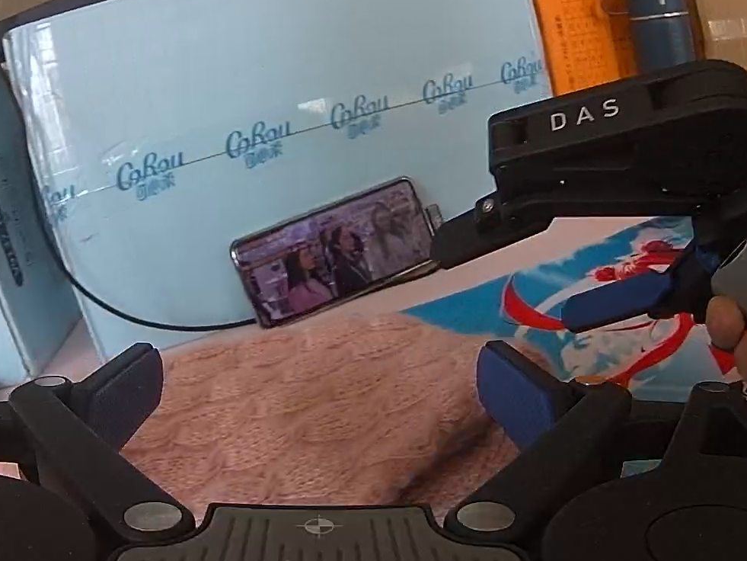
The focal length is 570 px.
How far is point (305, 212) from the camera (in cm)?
45.4
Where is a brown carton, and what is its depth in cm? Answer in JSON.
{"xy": [740, 29], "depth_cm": 47.8}
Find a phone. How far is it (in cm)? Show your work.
Pixel: (347, 249)
Endpoints: (244, 287), (429, 218)
Apparent span = √((429 - 244)² + (287 - 218)²) = 197 px
Actual span ≈ 16.4 cm
Depth = focal length · actual span / apparent span = 570 · 16.4 / 197 = 47.5 cm
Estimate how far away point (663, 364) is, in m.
0.248
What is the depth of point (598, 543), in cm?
5.1
